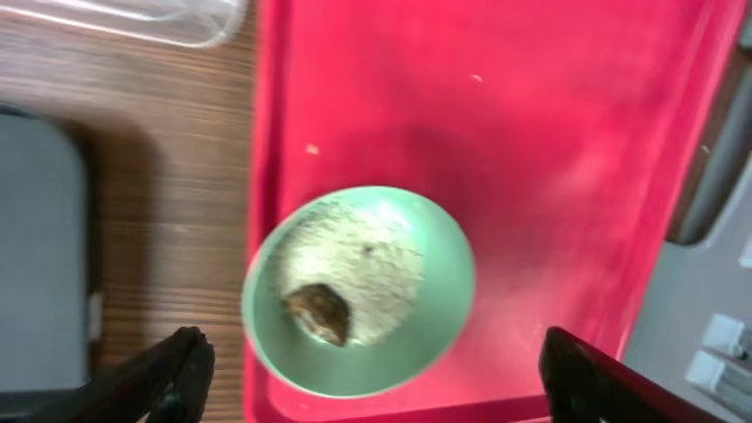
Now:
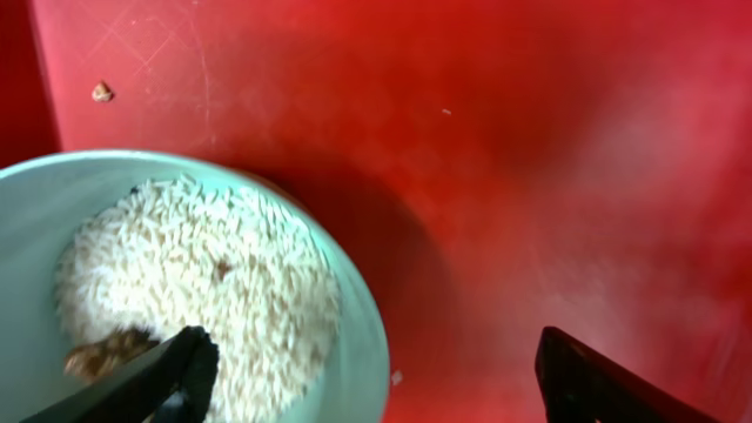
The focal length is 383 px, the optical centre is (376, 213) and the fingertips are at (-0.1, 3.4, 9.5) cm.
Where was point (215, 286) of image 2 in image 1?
[363, 258]
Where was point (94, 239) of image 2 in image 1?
[298, 230]
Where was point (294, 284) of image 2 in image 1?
[402, 259]
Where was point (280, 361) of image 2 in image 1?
[393, 302]
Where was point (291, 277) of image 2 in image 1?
[401, 255]
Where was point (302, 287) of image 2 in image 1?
[406, 260]
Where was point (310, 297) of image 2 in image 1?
[409, 266]
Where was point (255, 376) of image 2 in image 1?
[381, 310]
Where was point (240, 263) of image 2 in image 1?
[376, 246]
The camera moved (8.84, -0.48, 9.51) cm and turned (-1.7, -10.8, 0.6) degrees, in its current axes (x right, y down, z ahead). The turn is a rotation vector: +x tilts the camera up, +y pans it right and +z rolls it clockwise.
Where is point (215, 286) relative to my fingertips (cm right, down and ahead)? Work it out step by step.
Match in image 1: (363, 258)
Lens distortion: small
Without the rotation = (363, 258) rotated by (1.7, 10.8, -0.6) degrees = (436, 247)
Shift in x = 436 - 215 = 221 px
Pixels from centre = 436 - 376 = 60 px
Depth = (focal length * move right - pixels from centre * move ahead) / shift = (383 * 8.84 - 60 * 9.51) / 221 = (3385.72 - 570.6) / 221 = 2815.12 / 221 = 12.7 cm
Right of the camera = (x - centre x) * depth / focal length = (215 - 376) * 12.7 / 383 = -5.3 cm
Down from the camera = (y - centre y) * depth / focal length = (286 - 213) * 12.7 / 383 = 2.4 cm
Offset = (right, down, depth) - fingertips = (-5.3, 2.4, 12.7) - (-0.1, 3.4, 9.5) = (-5.2, -1.0, 3.2) cm
If I closed now, would that point be between the fingertips? no
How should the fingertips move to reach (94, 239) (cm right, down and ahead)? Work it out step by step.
Match in image 1: (298, 230)
Lens distortion: small
Without the rotation = (298, 230) rotated by (1.7, 10.8, -0.6) degrees = (371, 219)
Shift in x = 371 - 94 = 277 px
Pixels from centre = 371 - 376 = -5 px
Depth = (focal length * move right - pixels from centre * move ahead) / shift = (383 * 8.84 - (-5) * 9.51) / 277 = (3385.72 - (-47.55)) / 277 = 3433.27 / 277 = 12.4 cm
Right of the camera ~ -9.3 cm
Down from the camera ~ 0.8 cm
Offset = (right, down, depth) - fingertips = (-9.3, 0.8, 12.4) - (-0.1, 3.4, 9.5) = (-9.2, -2.6, 2.9) cm
If I closed now, would that point be between the fingertips? no
